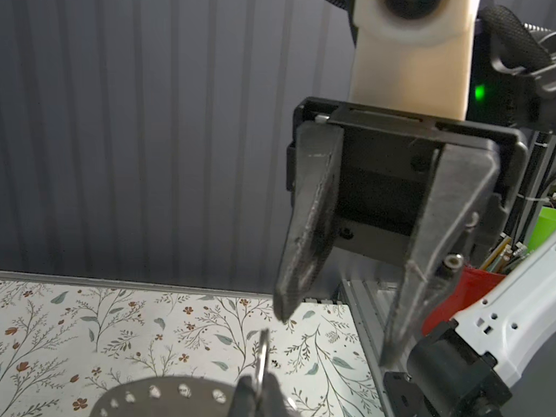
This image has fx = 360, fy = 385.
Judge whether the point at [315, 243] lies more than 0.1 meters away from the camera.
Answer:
yep
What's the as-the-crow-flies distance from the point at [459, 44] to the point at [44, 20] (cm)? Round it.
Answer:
61 centimeters
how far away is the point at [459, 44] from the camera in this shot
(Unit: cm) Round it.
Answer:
Depth: 14 centimeters.
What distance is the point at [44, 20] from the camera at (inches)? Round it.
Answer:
Depth: 20 inches.
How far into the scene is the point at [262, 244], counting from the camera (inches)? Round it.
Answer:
I'd say 27 inches.
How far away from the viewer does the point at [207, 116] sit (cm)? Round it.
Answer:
Maybe 59 centimeters.
